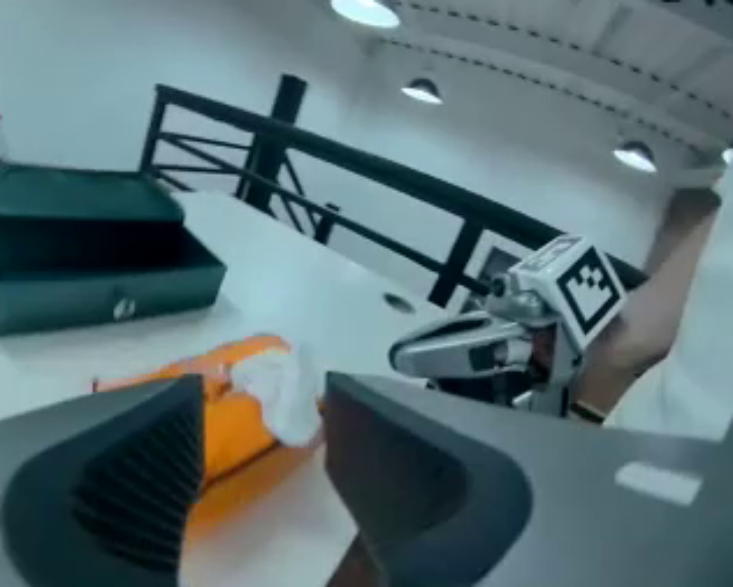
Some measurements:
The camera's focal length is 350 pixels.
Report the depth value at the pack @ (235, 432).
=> 16.9 centimeters
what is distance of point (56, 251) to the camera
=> 26.4 centimeters
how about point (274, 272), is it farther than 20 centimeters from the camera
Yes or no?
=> yes
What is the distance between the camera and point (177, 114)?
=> 215.6 centimeters
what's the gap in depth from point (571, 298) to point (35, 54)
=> 82.6 centimeters
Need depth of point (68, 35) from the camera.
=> 121.6 centimeters
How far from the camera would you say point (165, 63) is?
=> 191.0 centimeters
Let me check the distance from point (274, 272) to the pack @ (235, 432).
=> 37.9 centimeters
